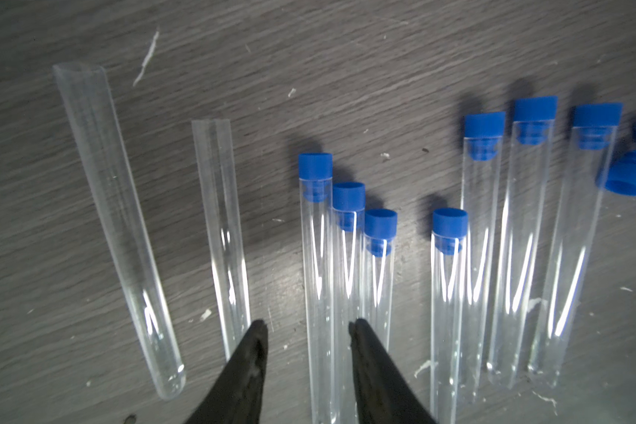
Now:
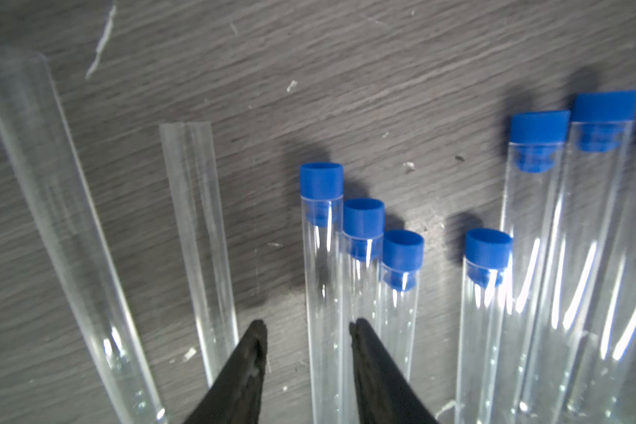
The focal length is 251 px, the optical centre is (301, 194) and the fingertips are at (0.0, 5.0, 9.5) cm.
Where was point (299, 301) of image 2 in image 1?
[298, 268]
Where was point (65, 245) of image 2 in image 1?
[114, 217]
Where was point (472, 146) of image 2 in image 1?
[435, 140]
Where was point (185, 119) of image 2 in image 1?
[210, 117]
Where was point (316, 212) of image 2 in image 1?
[311, 189]
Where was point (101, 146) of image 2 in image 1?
[142, 138]
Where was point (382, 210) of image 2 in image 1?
[364, 189]
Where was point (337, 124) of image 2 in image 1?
[328, 122]
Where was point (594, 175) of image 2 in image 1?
[534, 165]
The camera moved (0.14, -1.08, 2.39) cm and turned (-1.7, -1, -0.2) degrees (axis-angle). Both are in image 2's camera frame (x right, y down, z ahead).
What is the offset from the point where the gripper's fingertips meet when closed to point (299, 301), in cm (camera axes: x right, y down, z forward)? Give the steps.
In image 1: (298, 268)
Lens distortion: small
With the camera's turn undone = (298, 268) rotated by (1.7, 1, 0.2) degrees = (302, 260)
Disparity in y = 260 - 301 = -41 px
Pixels from centre = 260 - 194 = 66 px
Depth = (focal length × move down - pixels from centre × move ahead) / disparity = (251 × (-1.08) - 66 × 2.39) / (-41) = (-271.08 - 157.74) / (-41) = -428.82 / (-41) = 10.5 cm
Right of the camera ≈ -0.1 cm
Down from the camera ≈ 4.2 cm
From the fingertips = (right, down, depth) - fingertips = (-0.1, 4.2, 10.5) - (0.0, 5.0, 9.5) = (-0.1, -0.8, 1.0) cm
Between the fingers? maybe
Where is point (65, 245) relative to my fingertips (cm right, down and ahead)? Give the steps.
In image 1: (114, 217)
Lens distortion: small
With the camera's turn undone = (114, 217) rotated by (1.7, 1, 0.2) degrees = (121, 209)
Disparity in x = 121 - 65 = 56 px
Pixels from centre = 121 - 301 = -180 px
Depth = (focal length × move right - pixels from centre × move ahead) / disparity = (251 × 0.14 - (-180) × 2.39) / 56 = (35.14 - (-430.2)) / 56 = 465.34 / 56 = 8.3 cm
Right of the camera = (x - centre x) × depth / focal length = (65 - 301) × 8.3 / 251 = -7.8 cm
Down from the camera = (y - centre y) × depth / focal length = (245 - 194) × 8.3 / 251 = 1.7 cm
From the fingertips = (right, down, depth) - fingertips = (-7.8, 1.7, 8.3) - (0.0, 5.0, 9.5) = (-7.8, -3.3, -1.2) cm
Between the fingers? no
